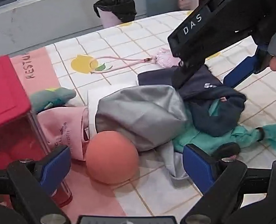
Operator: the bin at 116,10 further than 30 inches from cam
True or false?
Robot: true
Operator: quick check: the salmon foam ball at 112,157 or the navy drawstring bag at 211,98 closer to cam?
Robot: the salmon foam ball
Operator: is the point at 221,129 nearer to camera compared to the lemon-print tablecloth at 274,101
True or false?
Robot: true
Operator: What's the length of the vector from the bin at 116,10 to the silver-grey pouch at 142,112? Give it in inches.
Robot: 48.9 inches
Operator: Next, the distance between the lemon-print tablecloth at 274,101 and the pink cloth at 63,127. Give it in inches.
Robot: 10.3 inches
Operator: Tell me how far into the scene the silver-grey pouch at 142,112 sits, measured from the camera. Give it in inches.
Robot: 8.7 inches
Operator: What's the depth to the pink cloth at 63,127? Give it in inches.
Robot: 9.4 inches
